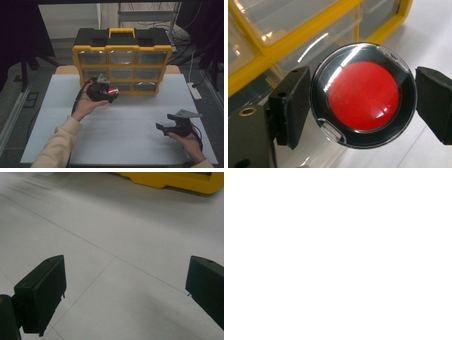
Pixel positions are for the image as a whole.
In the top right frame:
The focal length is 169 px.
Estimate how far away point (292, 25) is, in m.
0.149
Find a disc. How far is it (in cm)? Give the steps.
Position in the image: (363, 95)
Endpoints: (309, 95), (416, 95)
Apparent span = 416 - 309 = 107 px
Real span: about 5.7 cm
Distance = focal length * real span / apparent span = 169 * 5.7 / 107 = 9.0 cm
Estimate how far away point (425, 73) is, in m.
0.097
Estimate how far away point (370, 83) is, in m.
0.091
